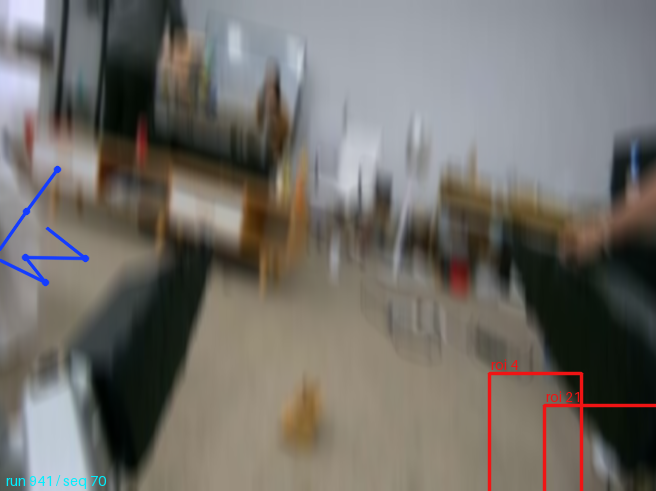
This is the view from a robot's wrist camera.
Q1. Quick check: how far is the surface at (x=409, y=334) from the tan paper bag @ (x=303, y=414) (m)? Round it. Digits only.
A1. 1.1

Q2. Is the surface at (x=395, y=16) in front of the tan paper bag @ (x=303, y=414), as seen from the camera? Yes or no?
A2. No.

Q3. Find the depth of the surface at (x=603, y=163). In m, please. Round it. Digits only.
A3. 4.1

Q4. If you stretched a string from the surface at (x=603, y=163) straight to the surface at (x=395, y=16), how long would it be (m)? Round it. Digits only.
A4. 2.7

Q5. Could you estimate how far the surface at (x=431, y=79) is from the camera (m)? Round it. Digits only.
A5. 4.5

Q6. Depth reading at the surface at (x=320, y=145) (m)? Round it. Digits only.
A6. 4.9

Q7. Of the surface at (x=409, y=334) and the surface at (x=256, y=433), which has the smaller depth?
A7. surface at (x=256, y=433)

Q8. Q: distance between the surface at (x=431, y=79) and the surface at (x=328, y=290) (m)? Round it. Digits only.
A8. 3.1

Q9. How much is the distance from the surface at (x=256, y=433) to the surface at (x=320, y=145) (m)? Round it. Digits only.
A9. 4.1

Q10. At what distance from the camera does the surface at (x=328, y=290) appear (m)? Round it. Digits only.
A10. 2.3

